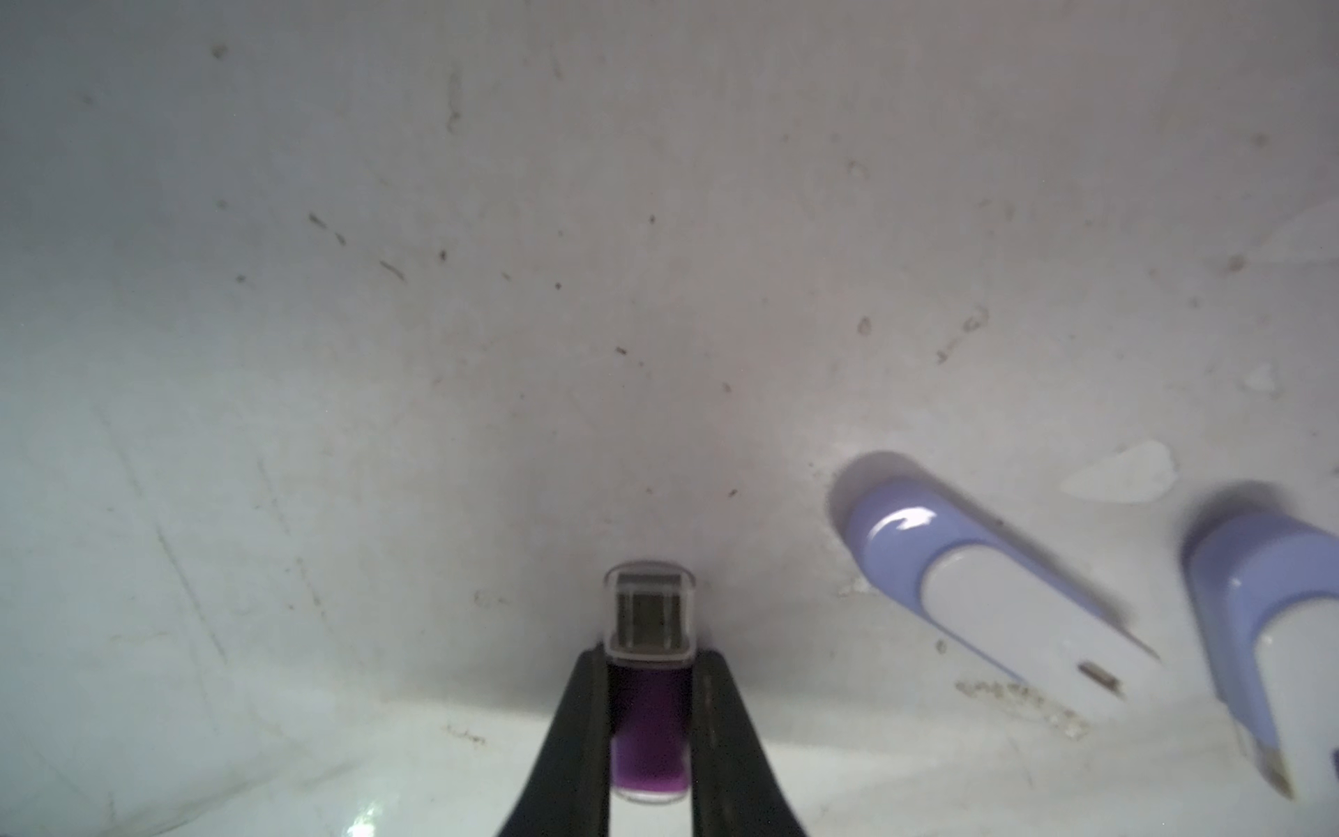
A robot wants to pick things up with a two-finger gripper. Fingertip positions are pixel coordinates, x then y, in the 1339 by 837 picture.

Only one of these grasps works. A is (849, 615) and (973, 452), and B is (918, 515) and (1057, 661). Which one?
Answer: A

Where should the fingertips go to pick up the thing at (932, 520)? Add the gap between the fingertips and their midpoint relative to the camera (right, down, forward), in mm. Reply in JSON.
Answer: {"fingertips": [[914, 670], [1079, 499]], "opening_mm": 41, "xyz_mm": [60, 30, 85]}

